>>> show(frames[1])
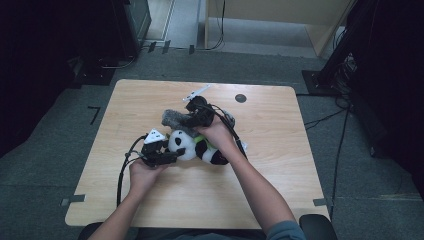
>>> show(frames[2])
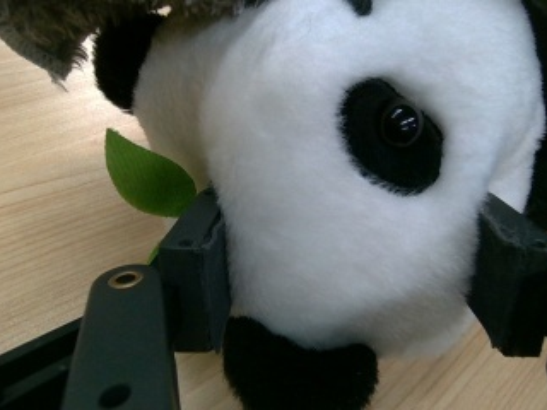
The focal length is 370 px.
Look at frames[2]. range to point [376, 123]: 3 inches
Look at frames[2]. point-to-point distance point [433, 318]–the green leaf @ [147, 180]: 3 inches
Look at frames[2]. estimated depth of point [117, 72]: 4 inches
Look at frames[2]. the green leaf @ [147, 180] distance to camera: 4 inches
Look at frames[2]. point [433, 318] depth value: 3 inches
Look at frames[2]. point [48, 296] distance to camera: 5 inches
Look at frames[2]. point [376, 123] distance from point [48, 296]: 5 inches
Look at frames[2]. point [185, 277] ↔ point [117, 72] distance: 3 inches
